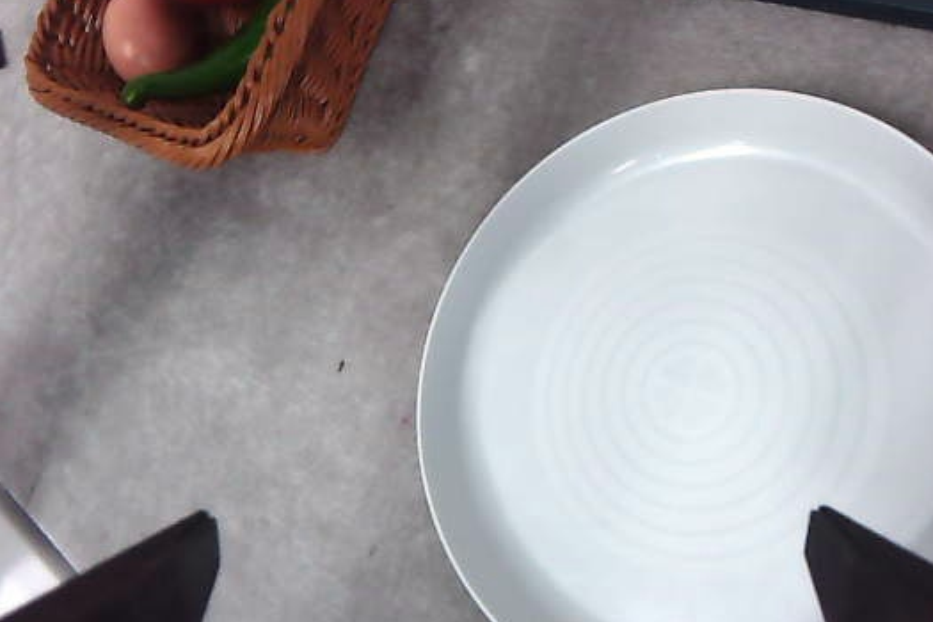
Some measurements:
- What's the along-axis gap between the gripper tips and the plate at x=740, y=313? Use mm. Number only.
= 129
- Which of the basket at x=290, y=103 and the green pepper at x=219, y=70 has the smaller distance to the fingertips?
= basket
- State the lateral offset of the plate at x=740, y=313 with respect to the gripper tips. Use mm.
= right: 69
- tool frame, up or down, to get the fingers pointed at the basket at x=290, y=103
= up
